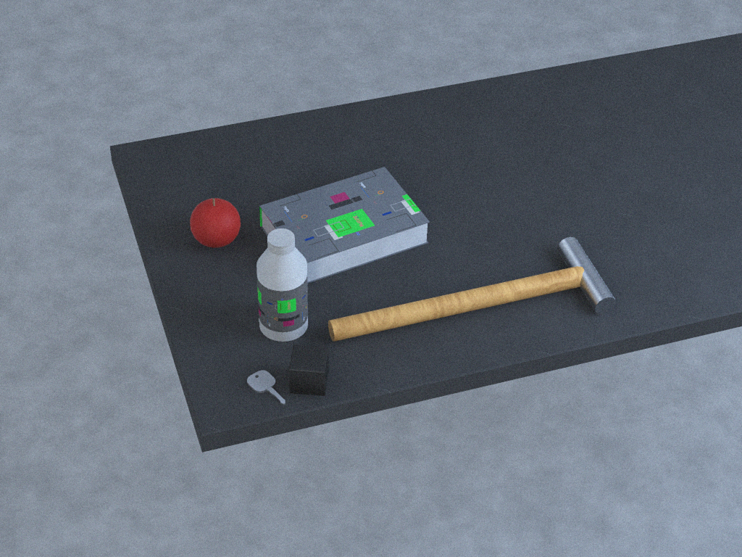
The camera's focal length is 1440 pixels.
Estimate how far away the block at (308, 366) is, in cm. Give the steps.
Actual span ≈ 5.3 cm
Endpoints: (307, 393), (310, 346)
Span in pixels = sqrt((310 - 307)^2 + (393 - 346)^2) = 47 px
Distance from the camera = focal length * actual span / span in pixels = 1440 * 5.3 / 47 = 162.4 cm
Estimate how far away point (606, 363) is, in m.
2.782
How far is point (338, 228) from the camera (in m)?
1.748
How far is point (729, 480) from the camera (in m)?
2.579
